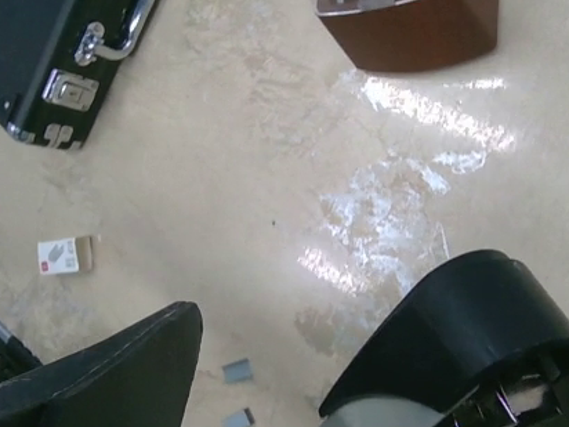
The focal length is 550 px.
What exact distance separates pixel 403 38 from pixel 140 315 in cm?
31.0

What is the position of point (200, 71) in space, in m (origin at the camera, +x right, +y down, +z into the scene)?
(-0.064, -0.111, 0.446)

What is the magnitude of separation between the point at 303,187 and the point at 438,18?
0.487 feet

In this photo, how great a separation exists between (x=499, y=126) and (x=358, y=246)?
116 mm

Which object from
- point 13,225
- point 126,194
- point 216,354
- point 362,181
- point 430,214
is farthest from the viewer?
point 13,225

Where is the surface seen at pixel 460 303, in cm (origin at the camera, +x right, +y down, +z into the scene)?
(3.3, 1.7, 9.9)

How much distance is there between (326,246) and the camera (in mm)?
370

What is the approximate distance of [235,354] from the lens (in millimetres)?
408

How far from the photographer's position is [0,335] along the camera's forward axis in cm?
57.9

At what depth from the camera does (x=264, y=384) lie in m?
0.392

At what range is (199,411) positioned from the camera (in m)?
0.426

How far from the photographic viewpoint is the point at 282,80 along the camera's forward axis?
400 mm

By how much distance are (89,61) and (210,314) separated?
22.8 cm

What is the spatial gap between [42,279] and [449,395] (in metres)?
0.522

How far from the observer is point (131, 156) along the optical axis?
1.592 ft

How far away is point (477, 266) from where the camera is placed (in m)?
0.103

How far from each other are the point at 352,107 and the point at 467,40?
0.299ft

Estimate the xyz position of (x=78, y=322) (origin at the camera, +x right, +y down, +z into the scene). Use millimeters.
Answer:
(-186, 100, 514)

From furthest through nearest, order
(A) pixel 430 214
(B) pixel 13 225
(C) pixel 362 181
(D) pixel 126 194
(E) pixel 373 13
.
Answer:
(B) pixel 13 225 > (D) pixel 126 194 > (C) pixel 362 181 > (A) pixel 430 214 > (E) pixel 373 13

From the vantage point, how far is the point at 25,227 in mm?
568

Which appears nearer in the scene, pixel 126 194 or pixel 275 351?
pixel 275 351

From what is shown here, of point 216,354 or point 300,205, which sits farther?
point 216,354

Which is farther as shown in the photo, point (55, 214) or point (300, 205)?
point (55, 214)
